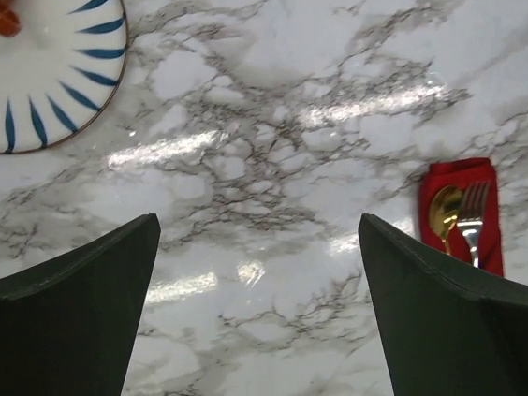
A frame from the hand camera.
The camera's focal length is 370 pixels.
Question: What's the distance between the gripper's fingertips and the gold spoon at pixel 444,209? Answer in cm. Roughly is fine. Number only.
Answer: 27

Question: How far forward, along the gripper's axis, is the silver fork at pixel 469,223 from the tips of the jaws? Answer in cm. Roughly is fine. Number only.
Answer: 12

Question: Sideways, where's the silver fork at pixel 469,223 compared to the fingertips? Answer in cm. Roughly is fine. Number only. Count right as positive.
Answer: 21

